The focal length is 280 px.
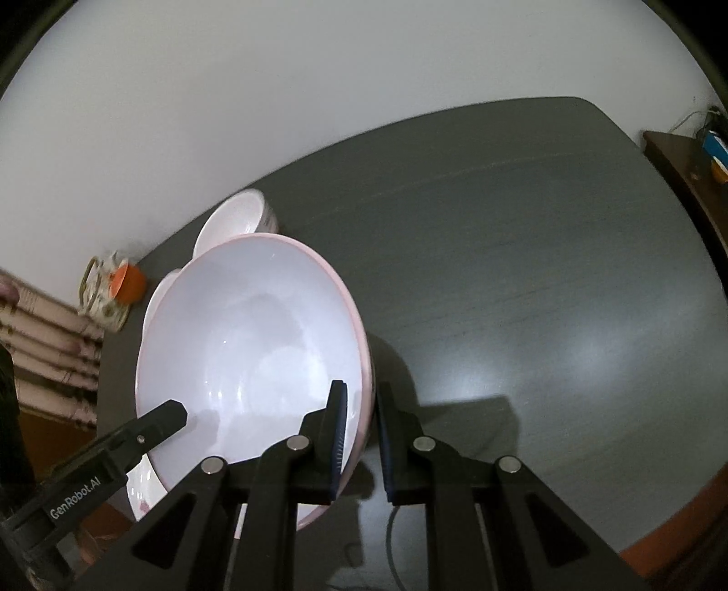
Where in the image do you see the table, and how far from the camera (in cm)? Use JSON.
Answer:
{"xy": [546, 296], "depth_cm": 19.8}

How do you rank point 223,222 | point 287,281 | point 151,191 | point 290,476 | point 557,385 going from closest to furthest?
1. point 290,476
2. point 287,281
3. point 557,385
4. point 223,222
5. point 151,191

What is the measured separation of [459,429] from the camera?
19.1 cm

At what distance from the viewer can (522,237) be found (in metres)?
0.22

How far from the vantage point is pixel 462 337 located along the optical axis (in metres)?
0.21

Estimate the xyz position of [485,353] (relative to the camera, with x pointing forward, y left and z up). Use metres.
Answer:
(0.204, -0.100, -0.034)

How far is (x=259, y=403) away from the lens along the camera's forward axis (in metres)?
0.16

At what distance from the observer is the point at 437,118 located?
0.32m

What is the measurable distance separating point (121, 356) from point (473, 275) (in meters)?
0.63

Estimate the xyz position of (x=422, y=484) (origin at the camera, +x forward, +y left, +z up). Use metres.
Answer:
(0.062, -0.017, -0.046)

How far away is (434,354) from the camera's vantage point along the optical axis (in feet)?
0.72

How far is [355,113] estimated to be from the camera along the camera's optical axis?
0.33 meters

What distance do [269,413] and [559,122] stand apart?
1.543 feet

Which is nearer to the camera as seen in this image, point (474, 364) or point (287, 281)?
point (287, 281)

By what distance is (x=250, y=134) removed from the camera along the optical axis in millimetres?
338

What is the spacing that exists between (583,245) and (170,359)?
0.34 m

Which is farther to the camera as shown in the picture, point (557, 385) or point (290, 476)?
point (557, 385)
